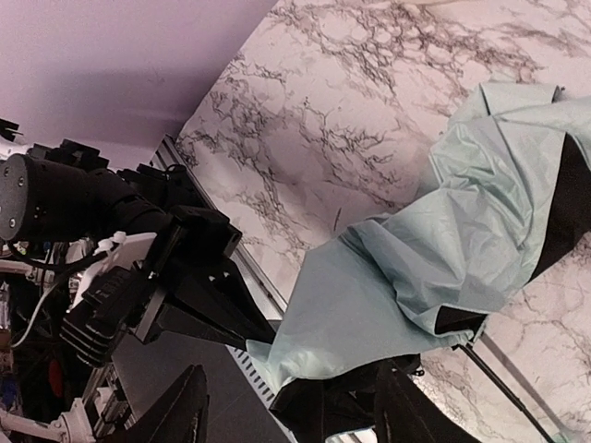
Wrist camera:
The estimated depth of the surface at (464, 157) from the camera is 25.1 cm.
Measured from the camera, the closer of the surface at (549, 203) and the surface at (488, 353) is the surface at (549, 203).
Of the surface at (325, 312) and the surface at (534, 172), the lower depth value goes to the surface at (325, 312).
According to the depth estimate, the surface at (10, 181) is 14.7 cm from the camera.
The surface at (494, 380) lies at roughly 23.7 cm from the camera.
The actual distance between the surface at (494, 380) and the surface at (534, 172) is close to 19.8 cm.
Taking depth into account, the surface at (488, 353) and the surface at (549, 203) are 15.2 cm apart.
